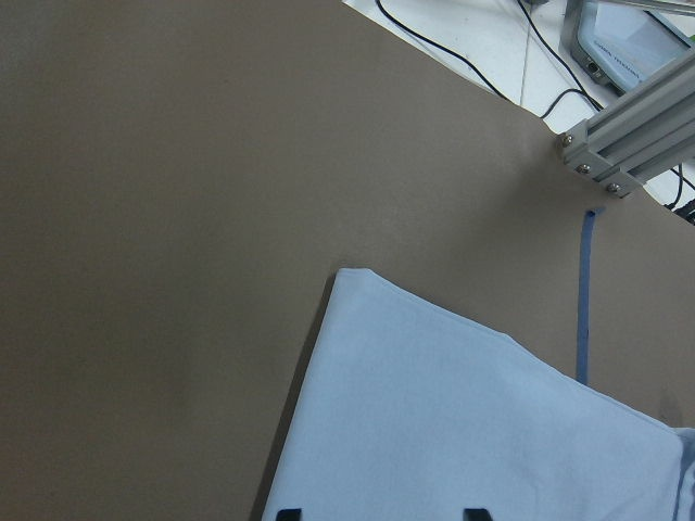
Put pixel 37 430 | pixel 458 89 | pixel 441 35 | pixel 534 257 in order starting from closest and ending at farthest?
1. pixel 37 430
2. pixel 534 257
3. pixel 458 89
4. pixel 441 35

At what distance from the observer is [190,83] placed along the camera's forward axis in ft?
0.920

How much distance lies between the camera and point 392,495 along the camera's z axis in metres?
0.247

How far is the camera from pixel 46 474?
19.1cm

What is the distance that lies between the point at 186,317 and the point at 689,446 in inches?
13.75

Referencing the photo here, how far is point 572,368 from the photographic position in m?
0.330

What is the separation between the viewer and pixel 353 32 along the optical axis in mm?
353

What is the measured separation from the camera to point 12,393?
0.640 feet

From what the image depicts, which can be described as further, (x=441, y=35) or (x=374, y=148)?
(x=441, y=35)

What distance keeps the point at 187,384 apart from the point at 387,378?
0.102 m

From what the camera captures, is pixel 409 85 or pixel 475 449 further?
pixel 409 85

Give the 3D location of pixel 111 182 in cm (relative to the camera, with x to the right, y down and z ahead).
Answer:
(-11.3, -3.9, 24.1)

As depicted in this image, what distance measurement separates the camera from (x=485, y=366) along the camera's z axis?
0.981ft

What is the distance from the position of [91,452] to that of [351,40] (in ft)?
0.958

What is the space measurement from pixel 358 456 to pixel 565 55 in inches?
25.07

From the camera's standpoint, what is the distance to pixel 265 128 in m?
0.291

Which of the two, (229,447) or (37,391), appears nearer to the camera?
(37,391)

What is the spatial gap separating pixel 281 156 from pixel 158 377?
0.138 metres

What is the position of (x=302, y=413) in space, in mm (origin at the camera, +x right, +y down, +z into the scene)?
(-22, 72, 242)

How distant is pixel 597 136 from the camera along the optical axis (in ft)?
1.222

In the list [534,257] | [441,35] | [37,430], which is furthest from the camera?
[441,35]

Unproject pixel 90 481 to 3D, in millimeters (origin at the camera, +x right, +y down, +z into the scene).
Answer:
(-100, 85, 196)

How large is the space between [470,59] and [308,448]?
1.638 feet
